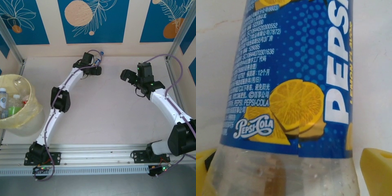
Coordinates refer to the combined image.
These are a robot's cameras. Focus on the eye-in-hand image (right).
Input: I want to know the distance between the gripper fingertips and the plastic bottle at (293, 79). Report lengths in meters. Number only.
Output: 0.057
